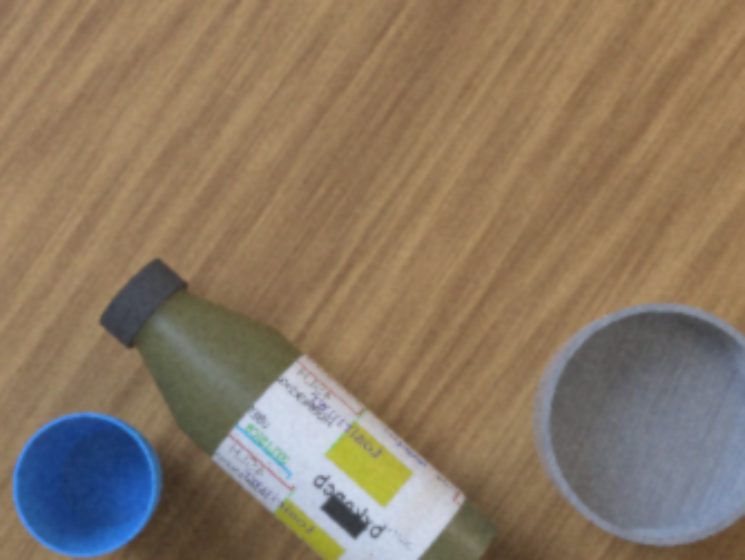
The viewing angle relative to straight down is 5°.
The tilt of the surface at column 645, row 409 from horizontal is 0°.
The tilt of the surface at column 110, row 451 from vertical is 90°.
